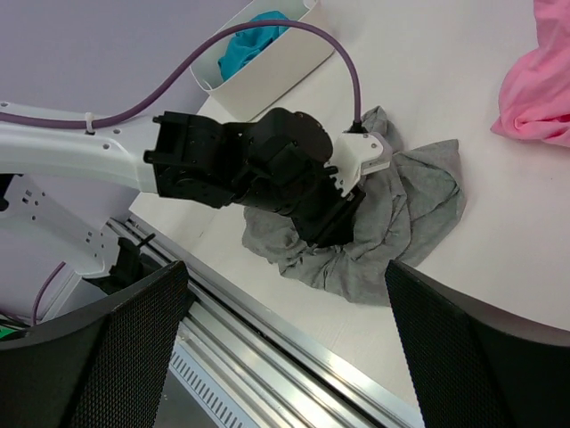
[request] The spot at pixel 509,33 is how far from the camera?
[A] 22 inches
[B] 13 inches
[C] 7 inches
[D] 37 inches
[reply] [A] 22 inches
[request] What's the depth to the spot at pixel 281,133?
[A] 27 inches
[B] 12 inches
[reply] [B] 12 inches
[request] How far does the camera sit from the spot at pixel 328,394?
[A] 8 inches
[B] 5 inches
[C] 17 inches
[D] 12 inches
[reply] [C] 17 inches
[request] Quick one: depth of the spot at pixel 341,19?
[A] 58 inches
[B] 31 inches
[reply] [B] 31 inches
